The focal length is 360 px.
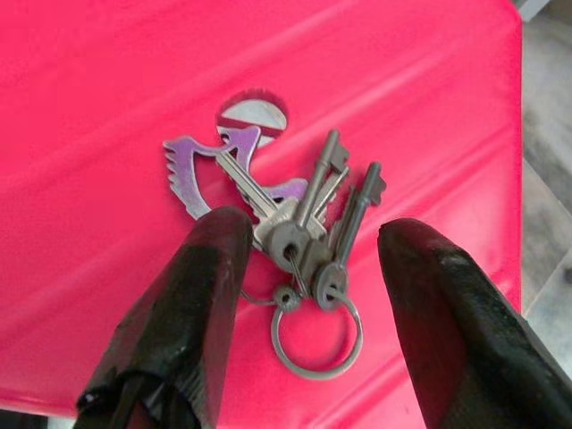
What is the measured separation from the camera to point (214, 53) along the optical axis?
14.9cm

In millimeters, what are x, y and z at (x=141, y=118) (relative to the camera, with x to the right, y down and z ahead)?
(-55, -36, 140)

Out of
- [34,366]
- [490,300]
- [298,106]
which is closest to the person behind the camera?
[490,300]

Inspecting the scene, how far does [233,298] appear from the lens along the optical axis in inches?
2.94

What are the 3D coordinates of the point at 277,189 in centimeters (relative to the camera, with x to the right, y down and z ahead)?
(-0.2, -0.8, 13.7)

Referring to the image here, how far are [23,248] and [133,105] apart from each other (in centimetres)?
6.5

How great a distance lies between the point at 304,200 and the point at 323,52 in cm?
7.3

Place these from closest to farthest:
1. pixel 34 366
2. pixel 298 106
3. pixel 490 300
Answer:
pixel 490 300
pixel 34 366
pixel 298 106

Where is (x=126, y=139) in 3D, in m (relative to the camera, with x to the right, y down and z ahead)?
(-0.060, -0.027, 0.139)

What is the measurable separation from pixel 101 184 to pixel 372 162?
0.345 ft

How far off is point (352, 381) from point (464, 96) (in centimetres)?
13.6

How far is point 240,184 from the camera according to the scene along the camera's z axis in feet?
0.438

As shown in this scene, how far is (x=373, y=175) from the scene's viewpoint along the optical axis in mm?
141

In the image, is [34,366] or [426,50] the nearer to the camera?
[34,366]

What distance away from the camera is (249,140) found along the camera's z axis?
0.144 metres

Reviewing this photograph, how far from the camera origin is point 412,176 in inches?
6.11

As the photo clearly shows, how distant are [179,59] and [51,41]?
5.0 centimetres

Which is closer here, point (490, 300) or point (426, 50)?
point (490, 300)

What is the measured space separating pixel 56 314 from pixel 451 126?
177 millimetres

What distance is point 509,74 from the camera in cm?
17.2

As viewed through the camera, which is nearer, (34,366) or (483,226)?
(34,366)

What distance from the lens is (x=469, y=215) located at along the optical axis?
0.156 m

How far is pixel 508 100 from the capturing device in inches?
6.66
